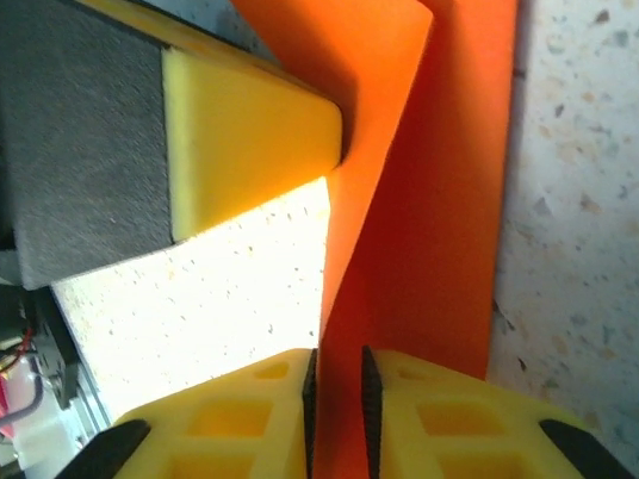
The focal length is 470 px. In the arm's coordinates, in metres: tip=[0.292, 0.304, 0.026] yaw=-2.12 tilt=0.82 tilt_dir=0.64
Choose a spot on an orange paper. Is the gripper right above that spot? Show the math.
Orange paper: pixel (384, 5)
Spot straight below the gripper: (384, 346)
Error right in the picture ≈ 0.002 m
Error up in the picture ≈ 0.071 m
Picture right, in the arm's axes = (cos(yaw), sin(yaw)) = (cos(-2.12), sin(-2.12)) = (-0.522, -0.853)
Picture up, in the arm's axes = (-sin(yaw), cos(yaw)) = (0.853, -0.522)
Move = error right × picture right + error up × picture up = 0.002 × (-0.522, -0.853) + 0.071 × (0.853, -0.522) = (0.060, -0.039) m
New position = tip + move = (0.292, 0.304) + (0.060, -0.039) = (0.352, 0.265) m
Distance to move = √(0.060² + (-0.039)²) = 0.072 m
Lined up (within 0.02 m)? 0.072 ≥ 0.02, so no
